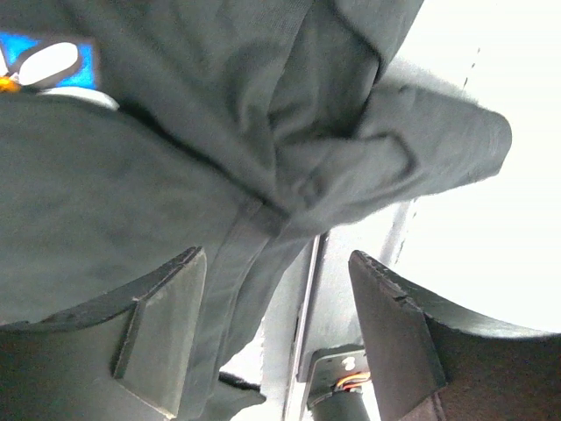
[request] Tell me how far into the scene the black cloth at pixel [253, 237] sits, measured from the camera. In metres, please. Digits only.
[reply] 0.228
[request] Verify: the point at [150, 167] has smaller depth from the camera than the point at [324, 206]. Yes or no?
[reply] yes
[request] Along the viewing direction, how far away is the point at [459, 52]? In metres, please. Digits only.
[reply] 0.171
